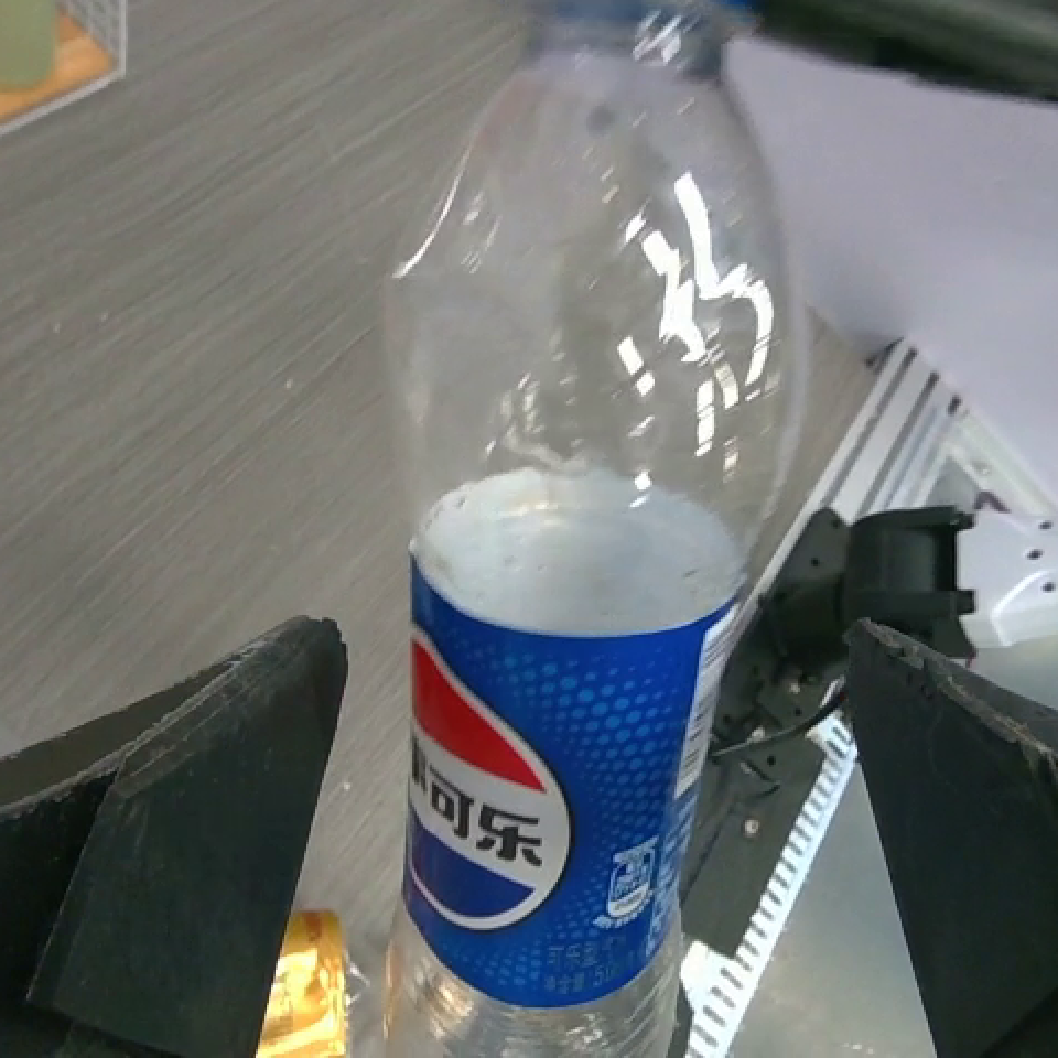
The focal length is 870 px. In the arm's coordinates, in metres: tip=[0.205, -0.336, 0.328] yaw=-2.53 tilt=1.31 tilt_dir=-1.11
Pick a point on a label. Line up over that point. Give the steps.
Label: at (558, 748)
Going straight down, the gripper lands at: (593, 639)
Gap right in the image ≈ -0.017 m
Gap up in the image ≈ -0.022 m
Image right, in the arm's axes = (cos(yaw), sin(yaw)) = (cos(-2.53), sin(-2.53)) = (-0.819, -0.574)
Image up, in the arm's axes = (-sin(yaw), cos(yaw)) = (0.574, -0.819)
Move = gap right * image right + gap up * image up = -0.017 * (-0.819, -0.574) + (-0.022) * (0.574, -0.819) = (0.001, 0.028) m
New position = tip + move = (0.205, -0.336) + (0.001, 0.028) = (0.206, -0.308) m
Distance to move = sqrt(0.001^2 + 0.028^2) = 0.028 m
Lined up before moving (within 0.02 m)? 0.028 >= 0.02, so no
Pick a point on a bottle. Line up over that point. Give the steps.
Bottle: at (594, 309)
Going straight down, the gripper lands at: (593, 639)
Gap right in the image ≈ -0.028 m
Gap up in the image ≈ 0.023 m
Image right, in the arm's axes = (cos(yaw), sin(yaw)) = (cos(-2.53), sin(-2.53)) = (-0.819, -0.574)
Image up, in the arm's axes = (-sin(yaw), cos(yaw)) = (0.574, -0.819)
Move = gap right * image right + gap up * image up = -0.028 * (-0.819, -0.574) + 0.023 * (0.574, -0.819) = (0.036, -0.003) m
New position = tip + move = (0.205, -0.336) + (0.036, -0.003) = (0.241, -0.339) m
Distance to move = sqrt(0.036^2 + (-0.003)^2) = 0.036 m
Lined up before moving (within 0.02 m)? 0.036 >= 0.02, so no
